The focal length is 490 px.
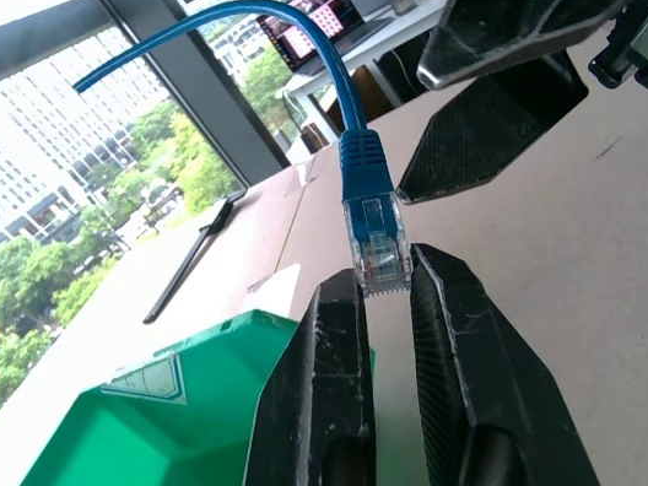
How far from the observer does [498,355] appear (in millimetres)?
64

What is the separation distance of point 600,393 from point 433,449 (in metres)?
0.165

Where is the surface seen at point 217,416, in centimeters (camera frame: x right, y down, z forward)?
(-6.6, 10.8, 29.9)

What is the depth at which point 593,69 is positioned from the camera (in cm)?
12.8

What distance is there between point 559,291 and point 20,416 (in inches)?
24.08

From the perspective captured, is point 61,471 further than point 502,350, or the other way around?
point 61,471

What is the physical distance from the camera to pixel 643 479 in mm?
162

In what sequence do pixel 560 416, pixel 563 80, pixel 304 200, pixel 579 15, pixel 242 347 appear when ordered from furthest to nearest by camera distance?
1. pixel 304 200
2. pixel 242 347
3. pixel 563 80
4. pixel 579 15
5. pixel 560 416

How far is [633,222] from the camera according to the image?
0.830ft

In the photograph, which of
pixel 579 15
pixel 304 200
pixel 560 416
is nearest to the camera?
pixel 560 416

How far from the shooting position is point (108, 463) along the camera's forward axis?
0.292 meters

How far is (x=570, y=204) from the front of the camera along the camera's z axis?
0.294 metres

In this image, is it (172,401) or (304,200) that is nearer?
(172,401)

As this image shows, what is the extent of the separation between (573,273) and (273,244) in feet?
1.114

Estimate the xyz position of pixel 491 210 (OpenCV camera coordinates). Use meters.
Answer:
(0.117, -0.023, 0.335)

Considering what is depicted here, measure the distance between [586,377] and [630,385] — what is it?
0.018 m

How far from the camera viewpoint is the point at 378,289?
0.096 meters

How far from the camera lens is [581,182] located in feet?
0.993

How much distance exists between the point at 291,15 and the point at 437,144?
0.063 metres

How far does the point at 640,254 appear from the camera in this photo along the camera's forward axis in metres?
0.235

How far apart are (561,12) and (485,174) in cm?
6.4

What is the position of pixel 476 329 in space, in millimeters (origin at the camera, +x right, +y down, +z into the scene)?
(22, 12, 67)

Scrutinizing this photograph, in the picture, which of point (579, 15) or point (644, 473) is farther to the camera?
point (644, 473)
